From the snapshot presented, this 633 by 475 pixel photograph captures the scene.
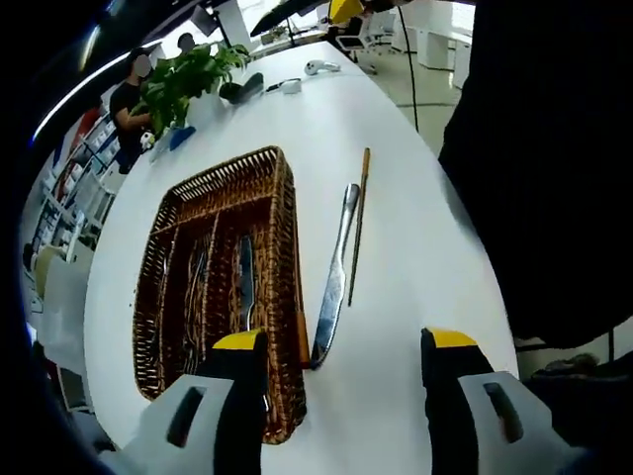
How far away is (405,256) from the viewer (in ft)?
0.71

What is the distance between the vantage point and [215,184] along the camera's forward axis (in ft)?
1.00

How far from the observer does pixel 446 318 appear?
0.590ft

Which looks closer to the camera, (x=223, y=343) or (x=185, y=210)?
(x=223, y=343)

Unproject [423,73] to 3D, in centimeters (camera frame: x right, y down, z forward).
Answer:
(121.7, -238.3, 200.1)

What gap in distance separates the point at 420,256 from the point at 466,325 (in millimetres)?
90

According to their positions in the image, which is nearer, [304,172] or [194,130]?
[304,172]

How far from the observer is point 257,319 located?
0.21 m

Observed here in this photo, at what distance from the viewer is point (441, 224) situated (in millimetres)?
227

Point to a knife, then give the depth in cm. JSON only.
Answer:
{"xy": [331, 282], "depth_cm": 21.7}

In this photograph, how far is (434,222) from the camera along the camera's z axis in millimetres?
230

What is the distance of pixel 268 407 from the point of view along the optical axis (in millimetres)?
159

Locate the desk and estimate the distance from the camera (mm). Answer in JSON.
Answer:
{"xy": [415, 198], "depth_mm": 249}

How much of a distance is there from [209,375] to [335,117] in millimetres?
439

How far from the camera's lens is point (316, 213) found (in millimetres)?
262

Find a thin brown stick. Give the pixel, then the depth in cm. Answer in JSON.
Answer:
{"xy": [359, 224], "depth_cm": 24.5}

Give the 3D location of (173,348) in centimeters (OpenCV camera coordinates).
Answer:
(-21.3, 13.7, 18.3)

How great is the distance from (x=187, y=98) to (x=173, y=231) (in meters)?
0.46

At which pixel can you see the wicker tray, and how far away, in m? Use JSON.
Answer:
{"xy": [212, 278], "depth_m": 0.203}

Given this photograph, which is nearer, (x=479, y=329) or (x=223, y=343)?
(x=223, y=343)

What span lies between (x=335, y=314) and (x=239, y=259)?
0.14 metres
